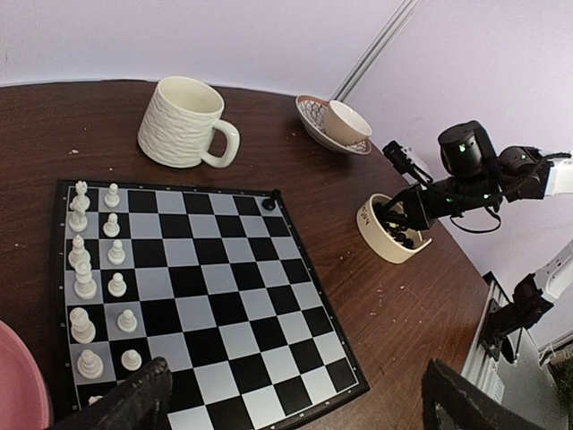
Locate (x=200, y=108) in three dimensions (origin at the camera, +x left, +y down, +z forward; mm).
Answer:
(127, -154, 372)

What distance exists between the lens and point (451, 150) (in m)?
0.359

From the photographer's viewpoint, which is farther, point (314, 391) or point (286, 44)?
point (286, 44)

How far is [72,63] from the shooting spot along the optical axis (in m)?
0.352

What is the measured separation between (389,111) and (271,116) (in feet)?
1.396

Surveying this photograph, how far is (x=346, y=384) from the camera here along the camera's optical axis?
0.906 ft

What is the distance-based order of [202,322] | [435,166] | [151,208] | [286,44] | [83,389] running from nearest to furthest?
[83,389], [202,322], [151,208], [286,44], [435,166]

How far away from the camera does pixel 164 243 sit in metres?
0.272

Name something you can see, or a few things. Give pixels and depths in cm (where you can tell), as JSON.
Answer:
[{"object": "pink dish", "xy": [18, 376]}, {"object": "mug", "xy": [183, 121], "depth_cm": 31.3}]

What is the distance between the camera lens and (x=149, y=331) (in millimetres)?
213

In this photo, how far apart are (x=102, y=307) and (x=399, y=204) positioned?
48.0 cm

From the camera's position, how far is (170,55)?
471 millimetres

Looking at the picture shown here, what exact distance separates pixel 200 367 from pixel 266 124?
0.464m

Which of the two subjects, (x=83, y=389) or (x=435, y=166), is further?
(x=435, y=166)

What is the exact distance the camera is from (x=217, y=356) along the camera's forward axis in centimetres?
23.0

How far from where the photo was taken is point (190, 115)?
310 mm

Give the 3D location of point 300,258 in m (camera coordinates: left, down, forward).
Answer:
(-0.007, 0.041, 0.358)

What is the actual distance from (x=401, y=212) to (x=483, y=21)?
621mm
